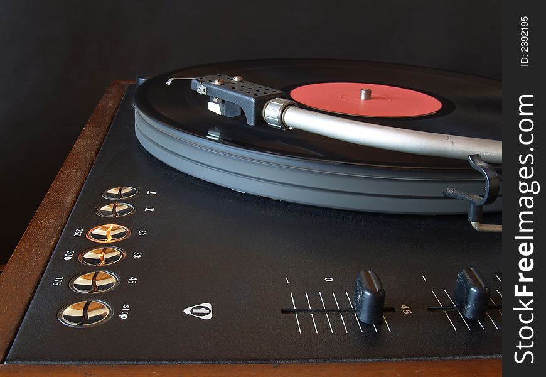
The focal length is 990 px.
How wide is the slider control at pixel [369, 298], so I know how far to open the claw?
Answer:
13 millimetres
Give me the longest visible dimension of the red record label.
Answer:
105 millimetres
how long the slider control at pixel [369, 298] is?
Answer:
23 millimetres
